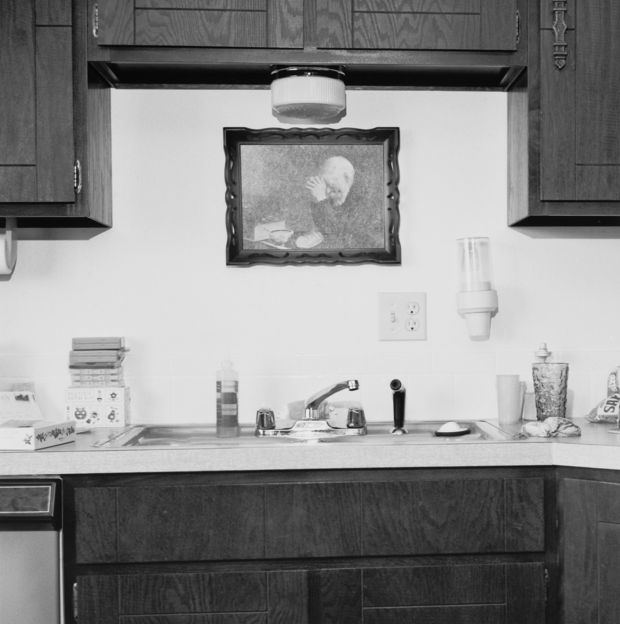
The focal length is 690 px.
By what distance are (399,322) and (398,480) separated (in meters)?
0.64

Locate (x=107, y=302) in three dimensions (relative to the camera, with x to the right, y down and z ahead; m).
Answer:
(-0.61, -0.03, 2.10)

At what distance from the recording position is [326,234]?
211cm

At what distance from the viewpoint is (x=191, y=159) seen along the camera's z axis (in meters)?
2.12

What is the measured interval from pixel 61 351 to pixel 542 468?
54.9 inches

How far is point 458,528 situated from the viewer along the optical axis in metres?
1.58

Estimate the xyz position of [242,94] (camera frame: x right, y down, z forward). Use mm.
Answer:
(-207, -666, 2121)

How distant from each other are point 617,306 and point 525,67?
2.62ft

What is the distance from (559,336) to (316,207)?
854 millimetres

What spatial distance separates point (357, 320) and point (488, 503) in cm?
72

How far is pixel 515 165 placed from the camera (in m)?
2.05

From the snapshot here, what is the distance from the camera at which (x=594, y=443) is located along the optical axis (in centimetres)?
159

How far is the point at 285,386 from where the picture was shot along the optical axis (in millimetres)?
2104

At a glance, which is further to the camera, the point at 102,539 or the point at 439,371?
the point at 439,371

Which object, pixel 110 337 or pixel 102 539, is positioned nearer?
pixel 102 539

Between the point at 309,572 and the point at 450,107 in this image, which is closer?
the point at 309,572

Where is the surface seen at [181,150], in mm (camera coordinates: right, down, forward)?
(-392, -495, 2115)

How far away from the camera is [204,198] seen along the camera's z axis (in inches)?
83.3

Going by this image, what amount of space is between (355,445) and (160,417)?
28.8 inches

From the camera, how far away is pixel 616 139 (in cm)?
186

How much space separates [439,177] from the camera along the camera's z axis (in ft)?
7.06
